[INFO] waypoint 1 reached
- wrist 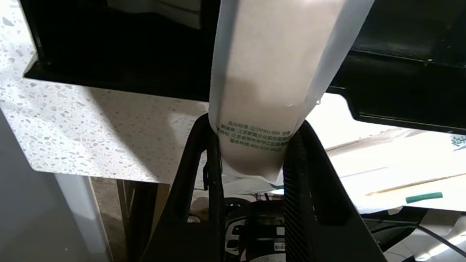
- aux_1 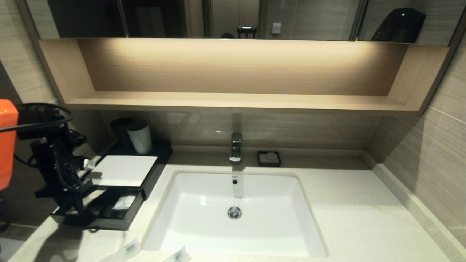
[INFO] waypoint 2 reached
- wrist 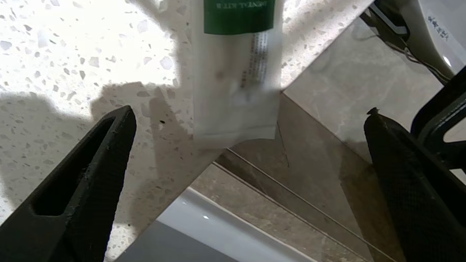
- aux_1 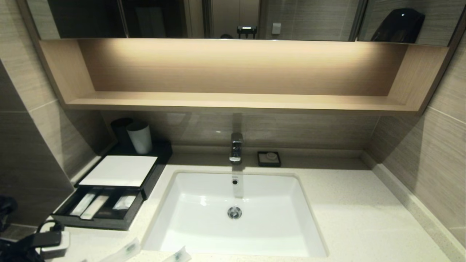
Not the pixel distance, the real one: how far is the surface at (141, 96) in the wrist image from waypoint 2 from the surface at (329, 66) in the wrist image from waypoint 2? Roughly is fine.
1053 millimetres
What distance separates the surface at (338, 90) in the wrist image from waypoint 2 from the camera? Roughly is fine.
1169 millimetres
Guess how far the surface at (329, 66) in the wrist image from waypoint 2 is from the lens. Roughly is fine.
1118 millimetres
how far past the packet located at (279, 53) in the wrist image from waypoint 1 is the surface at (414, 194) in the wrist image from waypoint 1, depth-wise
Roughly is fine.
197 millimetres
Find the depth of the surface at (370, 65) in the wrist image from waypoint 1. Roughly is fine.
161 millimetres
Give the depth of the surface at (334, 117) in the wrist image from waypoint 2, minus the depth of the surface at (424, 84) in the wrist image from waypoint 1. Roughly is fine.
1069 millimetres
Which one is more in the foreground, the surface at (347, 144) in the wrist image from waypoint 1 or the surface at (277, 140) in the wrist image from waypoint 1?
the surface at (277, 140) in the wrist image from waypoint 1
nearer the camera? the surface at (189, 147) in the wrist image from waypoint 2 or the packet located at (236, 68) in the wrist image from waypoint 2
the packet located at (236, 68) in the wrist image from waypoint 2
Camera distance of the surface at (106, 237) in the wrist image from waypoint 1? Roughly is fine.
836 millimetres
